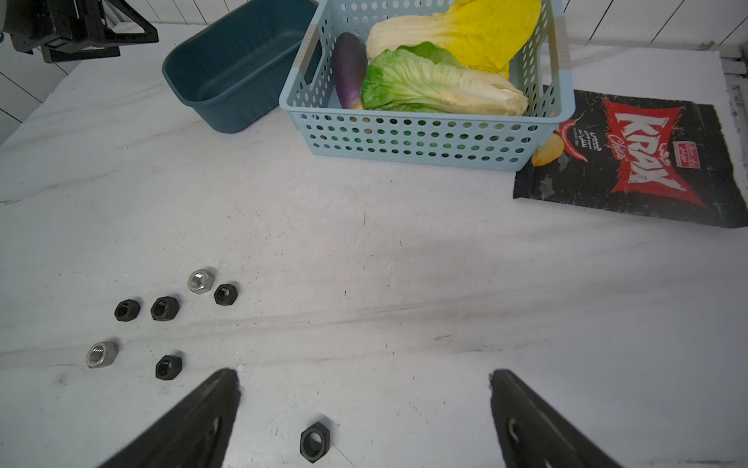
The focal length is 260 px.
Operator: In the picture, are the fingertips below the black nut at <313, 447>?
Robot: No.
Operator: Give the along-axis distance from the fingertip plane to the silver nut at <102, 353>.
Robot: 5.5 inches.
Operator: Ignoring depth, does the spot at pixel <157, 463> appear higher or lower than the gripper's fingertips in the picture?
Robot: Lower.
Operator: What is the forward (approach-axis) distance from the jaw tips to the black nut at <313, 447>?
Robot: 2.6 inches.
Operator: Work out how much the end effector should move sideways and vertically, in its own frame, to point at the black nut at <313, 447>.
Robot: 1.8 inches left, 6.8 inches down.
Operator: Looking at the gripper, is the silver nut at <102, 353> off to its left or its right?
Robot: Left.
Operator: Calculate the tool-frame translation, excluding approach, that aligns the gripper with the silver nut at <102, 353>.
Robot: 11.5 inches left, 6.0 inches down.
